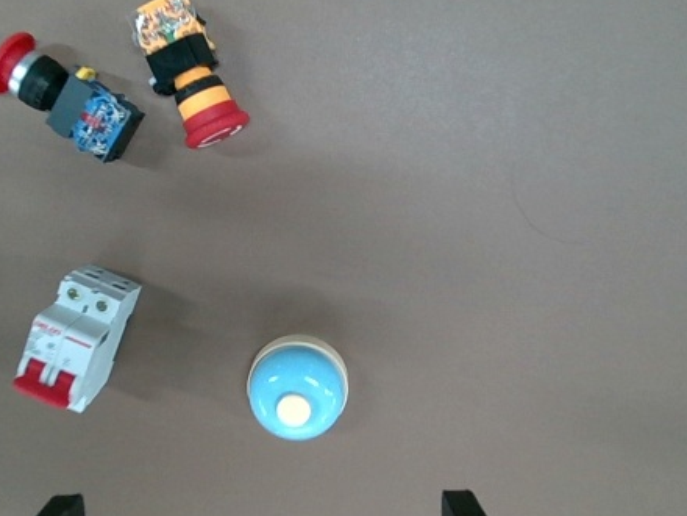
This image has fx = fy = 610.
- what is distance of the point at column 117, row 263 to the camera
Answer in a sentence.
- The range from the camera to the point at column 117, row 263 is 36.9 cm.
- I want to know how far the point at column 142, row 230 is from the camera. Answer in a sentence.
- The camera sees the point at column 142, row 230 at a depth of 36.5 cm.
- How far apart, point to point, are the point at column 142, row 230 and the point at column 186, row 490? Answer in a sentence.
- The vector from the point at column 142, row 230 to the point at column 186, row 490 has a length of 18.2 cm.
